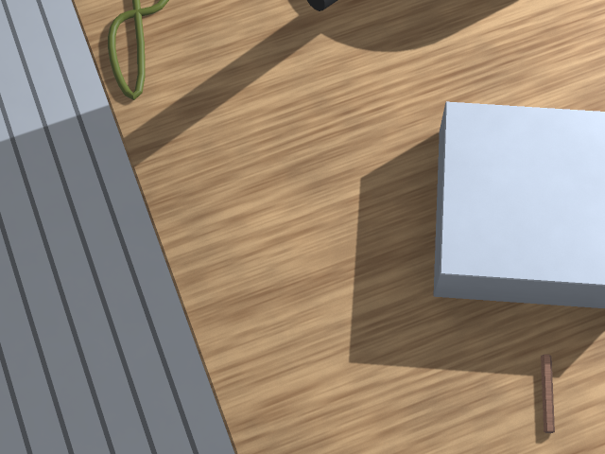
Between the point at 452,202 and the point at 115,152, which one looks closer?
the point at 452,202

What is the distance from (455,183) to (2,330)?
1.029 meters

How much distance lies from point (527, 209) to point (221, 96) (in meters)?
0.273

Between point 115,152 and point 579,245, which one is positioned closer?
point 579,245

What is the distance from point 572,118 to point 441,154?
104 millimetres

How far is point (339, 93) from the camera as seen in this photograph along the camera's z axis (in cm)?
93.6

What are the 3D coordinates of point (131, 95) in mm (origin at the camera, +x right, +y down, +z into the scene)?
(-142, -109, 931)

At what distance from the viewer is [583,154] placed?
2.806 feet

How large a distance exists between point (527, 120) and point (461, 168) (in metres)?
0.067

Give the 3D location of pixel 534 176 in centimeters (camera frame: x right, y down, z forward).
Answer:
(17.6, -3.8, 84.9)

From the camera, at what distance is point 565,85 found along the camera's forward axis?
93.7cm

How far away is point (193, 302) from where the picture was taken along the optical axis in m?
0.868

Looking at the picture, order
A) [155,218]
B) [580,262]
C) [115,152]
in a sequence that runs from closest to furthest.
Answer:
[580,262]
[155,218]
[115,152]

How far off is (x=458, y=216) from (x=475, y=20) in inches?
8.36

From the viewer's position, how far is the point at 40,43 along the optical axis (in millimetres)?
1876

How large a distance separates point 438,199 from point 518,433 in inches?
7.52

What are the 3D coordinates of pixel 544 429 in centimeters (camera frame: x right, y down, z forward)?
(17.8, 14.9, 82.2)

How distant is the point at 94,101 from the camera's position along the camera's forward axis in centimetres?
183.2

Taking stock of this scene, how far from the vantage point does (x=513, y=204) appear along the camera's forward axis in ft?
2.756

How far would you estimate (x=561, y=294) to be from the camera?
0.840 metres

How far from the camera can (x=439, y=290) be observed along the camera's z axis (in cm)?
85.3

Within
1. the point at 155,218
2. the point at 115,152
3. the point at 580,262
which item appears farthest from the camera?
the point at 115,152
